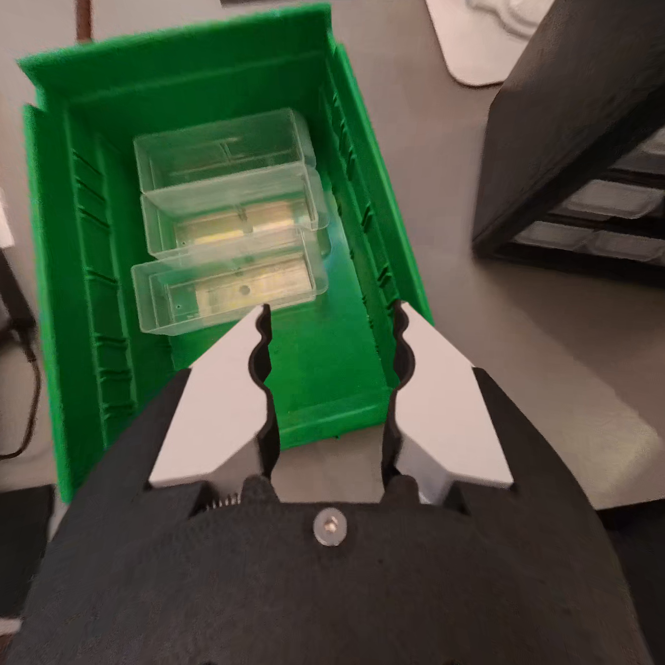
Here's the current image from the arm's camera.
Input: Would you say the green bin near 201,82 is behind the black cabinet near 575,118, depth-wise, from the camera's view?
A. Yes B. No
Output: A.
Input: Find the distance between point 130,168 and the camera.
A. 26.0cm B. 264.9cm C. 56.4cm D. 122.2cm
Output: A.
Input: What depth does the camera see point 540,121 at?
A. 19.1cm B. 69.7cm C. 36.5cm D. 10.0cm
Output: A.
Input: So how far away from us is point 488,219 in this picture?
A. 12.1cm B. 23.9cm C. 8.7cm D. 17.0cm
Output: B.
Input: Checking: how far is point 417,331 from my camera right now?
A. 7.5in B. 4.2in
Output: B.
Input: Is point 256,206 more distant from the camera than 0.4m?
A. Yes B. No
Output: B.
